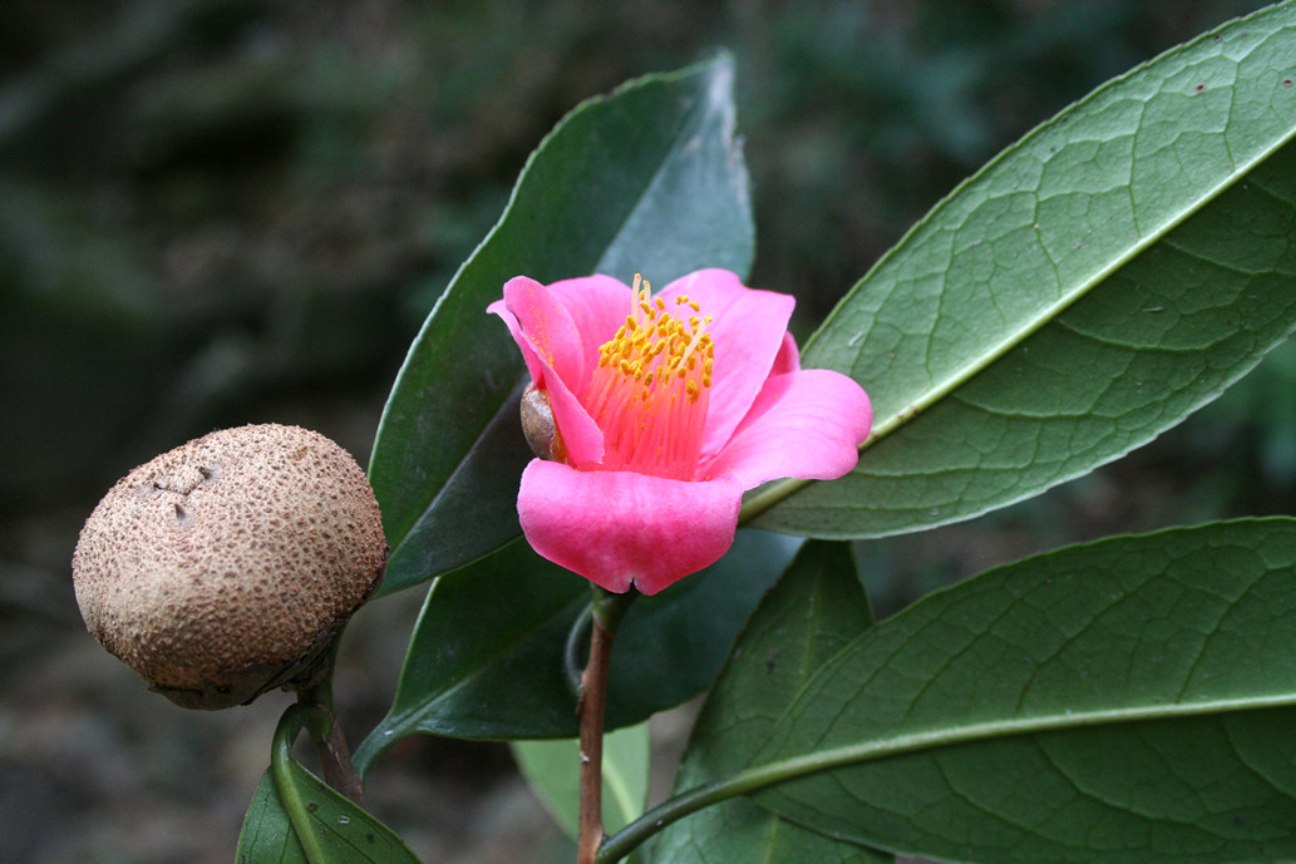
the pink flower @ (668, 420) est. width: 4.5 cm
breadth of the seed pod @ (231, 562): 3.6 cm
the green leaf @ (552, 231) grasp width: 3.8 cm
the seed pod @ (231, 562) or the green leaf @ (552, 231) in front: The seed pod
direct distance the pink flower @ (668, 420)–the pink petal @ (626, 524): 3.8 cm
